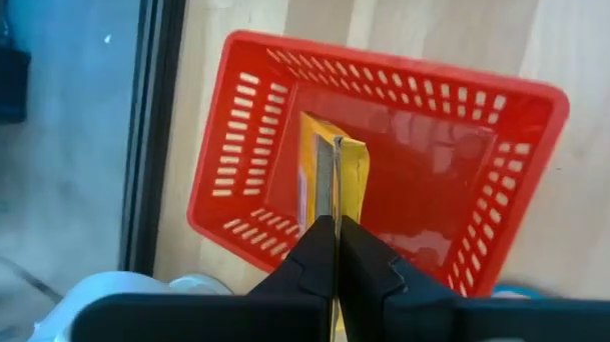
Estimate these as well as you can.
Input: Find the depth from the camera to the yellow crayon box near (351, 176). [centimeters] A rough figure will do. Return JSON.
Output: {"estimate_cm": 11}
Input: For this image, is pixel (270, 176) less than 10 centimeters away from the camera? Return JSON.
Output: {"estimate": false}
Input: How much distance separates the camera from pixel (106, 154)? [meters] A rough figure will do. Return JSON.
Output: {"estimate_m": 1.60}
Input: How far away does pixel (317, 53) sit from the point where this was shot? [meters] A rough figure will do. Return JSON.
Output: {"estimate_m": 0.15}
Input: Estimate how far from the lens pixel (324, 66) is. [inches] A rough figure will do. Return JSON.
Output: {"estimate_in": 6}
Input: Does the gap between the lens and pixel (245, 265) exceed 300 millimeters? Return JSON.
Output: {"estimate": false}
